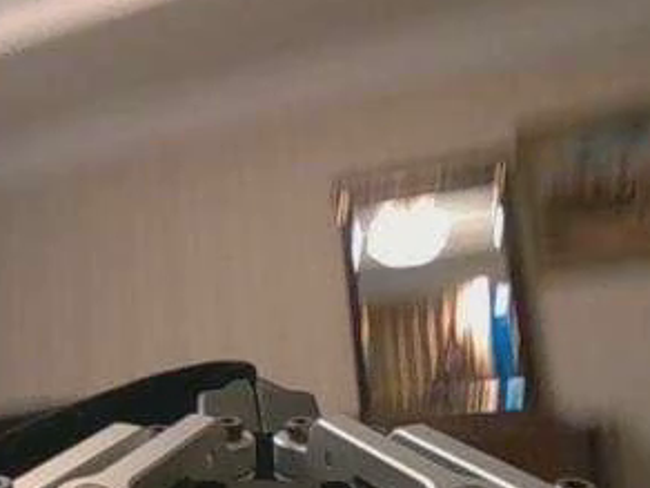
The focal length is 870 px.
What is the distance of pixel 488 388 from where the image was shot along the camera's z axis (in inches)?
128.13

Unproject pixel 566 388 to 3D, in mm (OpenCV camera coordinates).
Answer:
(832, 503, 3200)

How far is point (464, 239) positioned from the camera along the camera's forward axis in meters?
3.365

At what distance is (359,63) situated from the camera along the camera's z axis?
141.74 inches

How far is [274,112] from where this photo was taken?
3730 mm

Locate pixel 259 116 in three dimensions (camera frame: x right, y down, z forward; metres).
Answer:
(-0.289, -0.550, 3.752)

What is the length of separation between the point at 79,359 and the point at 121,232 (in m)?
0.612

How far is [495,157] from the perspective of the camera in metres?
3.380

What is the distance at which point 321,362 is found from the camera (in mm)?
3504

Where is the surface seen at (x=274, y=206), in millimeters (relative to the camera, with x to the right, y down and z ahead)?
(-217, -161, 3674)

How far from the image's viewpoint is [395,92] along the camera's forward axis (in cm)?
356.0

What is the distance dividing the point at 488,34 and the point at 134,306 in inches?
73.89

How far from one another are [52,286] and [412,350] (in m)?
1.742

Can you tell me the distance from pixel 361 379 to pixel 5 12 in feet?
6.359

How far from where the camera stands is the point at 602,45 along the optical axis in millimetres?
3301

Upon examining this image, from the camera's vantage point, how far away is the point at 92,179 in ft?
13.188
